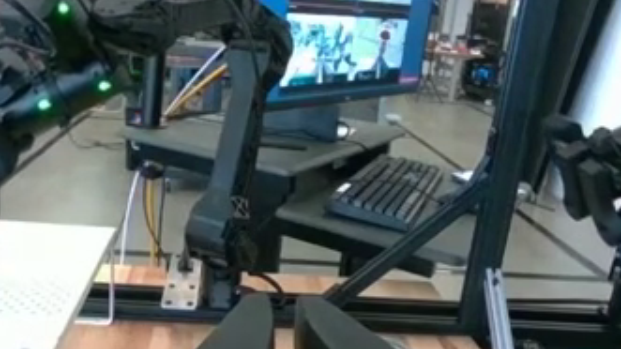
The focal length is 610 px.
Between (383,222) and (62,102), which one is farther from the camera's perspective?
(383,222)

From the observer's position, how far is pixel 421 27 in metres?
1.11

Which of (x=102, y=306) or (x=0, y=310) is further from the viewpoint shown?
(x=102, y=306)

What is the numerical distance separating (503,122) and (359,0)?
388 mm

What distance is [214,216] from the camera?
0.72 m

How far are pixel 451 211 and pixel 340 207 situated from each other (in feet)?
0.83

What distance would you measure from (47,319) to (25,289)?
53mm

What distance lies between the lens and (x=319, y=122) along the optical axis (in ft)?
3.83

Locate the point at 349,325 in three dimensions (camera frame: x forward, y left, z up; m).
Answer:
(0.091, -0.006, -0.023)

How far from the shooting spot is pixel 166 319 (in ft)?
2.34

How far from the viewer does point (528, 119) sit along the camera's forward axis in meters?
0.66

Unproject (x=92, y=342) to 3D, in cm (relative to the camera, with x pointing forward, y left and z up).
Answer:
(65.4, 24.7, -19.0)

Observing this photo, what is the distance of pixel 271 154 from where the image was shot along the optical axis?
104.4cm

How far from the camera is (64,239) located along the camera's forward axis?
0.62 metres

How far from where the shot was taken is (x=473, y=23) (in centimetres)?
400.8

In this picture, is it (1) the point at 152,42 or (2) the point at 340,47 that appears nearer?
(1) the point at 152,42

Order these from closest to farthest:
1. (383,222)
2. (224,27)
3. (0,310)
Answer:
(0,310) < (224,27) < (383,222)

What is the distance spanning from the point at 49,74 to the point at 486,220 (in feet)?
1.57

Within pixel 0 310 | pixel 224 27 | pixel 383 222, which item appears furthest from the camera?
pixel 383 222

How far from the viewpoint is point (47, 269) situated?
560 mm

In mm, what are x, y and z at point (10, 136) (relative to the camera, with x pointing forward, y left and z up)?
(502, 261, 34)

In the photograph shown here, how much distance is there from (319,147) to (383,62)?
0.19m

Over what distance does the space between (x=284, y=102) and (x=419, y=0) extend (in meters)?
0.36
